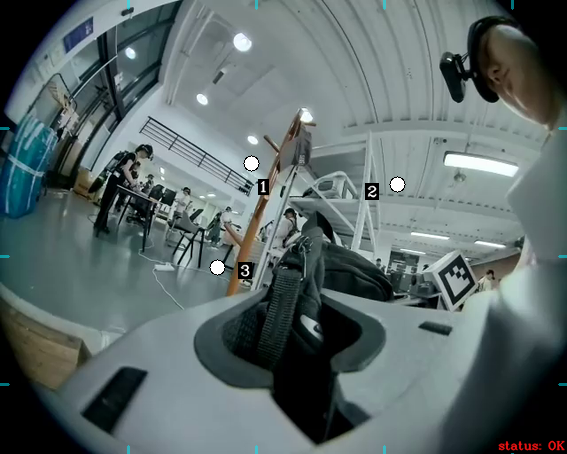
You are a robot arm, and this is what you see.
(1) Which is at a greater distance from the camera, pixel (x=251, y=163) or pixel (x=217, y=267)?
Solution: pixel (x=251, y=163)
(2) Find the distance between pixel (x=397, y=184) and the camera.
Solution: 7.2 feet
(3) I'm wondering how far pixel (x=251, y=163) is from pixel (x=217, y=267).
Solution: 18.4 feet
